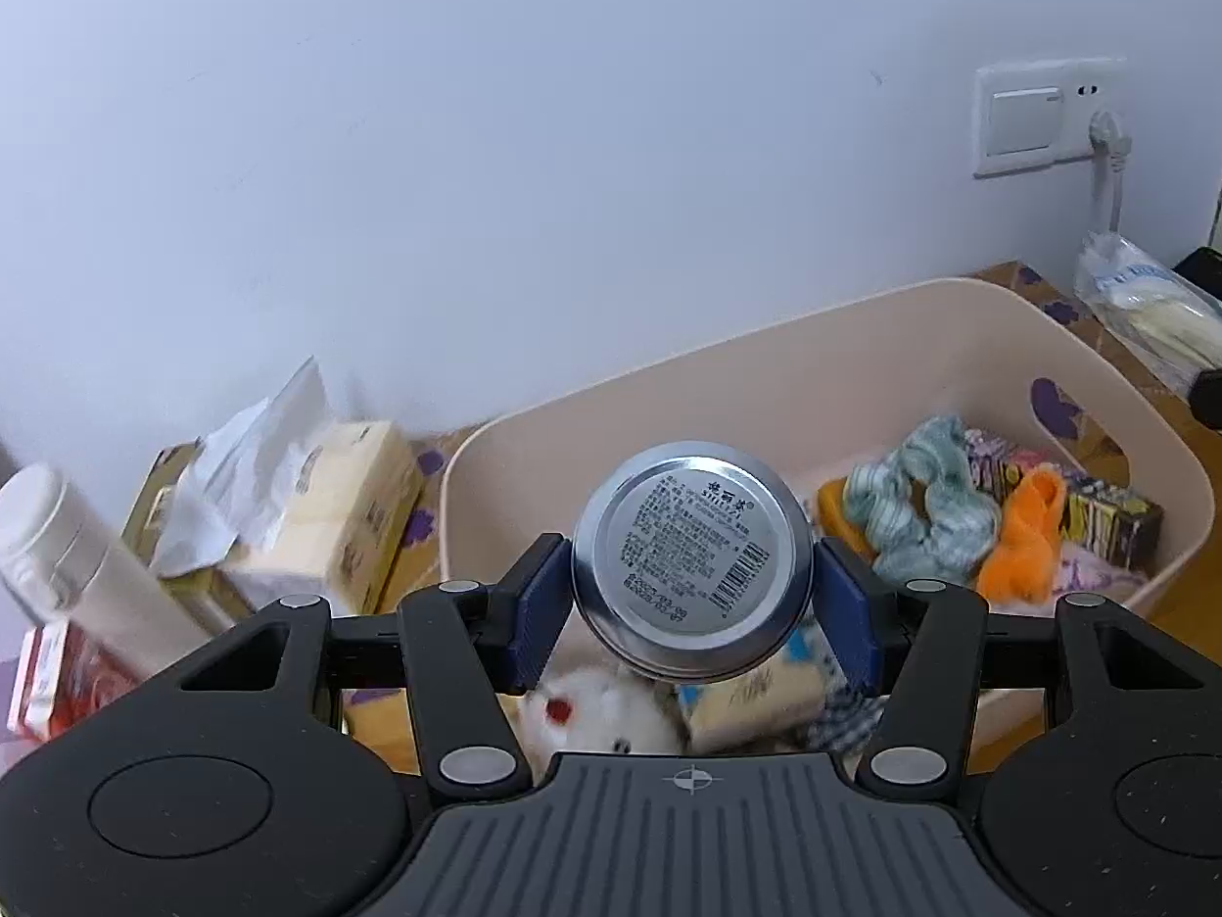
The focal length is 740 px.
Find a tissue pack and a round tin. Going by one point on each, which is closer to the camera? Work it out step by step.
Tissue pack: pixel (334, 543), depth ≈ 35.0 cm
Round tin: pixel (693, 543), depth ≈ 12.6 cm
Depths: 12.6 < 35.0
Closer to the camera: round tin
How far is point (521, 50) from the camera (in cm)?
37.9
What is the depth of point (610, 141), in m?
0.430
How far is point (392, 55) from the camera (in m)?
0.353
